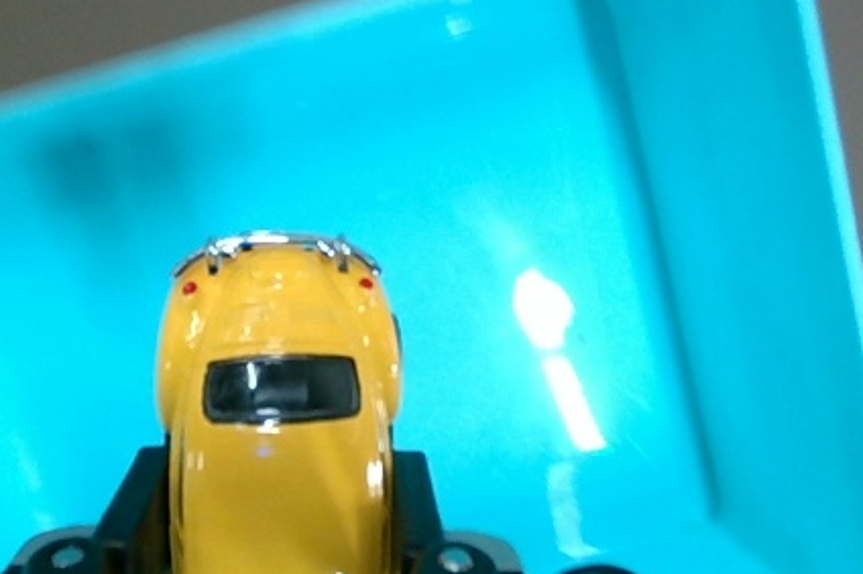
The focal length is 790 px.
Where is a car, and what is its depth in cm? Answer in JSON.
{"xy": [281, 338], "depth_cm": 13.8}
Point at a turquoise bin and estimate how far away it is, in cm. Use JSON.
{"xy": [570, 129], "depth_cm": 29.0}
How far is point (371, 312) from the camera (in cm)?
14.9
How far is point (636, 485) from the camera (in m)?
0.311
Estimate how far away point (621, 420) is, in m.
0.307
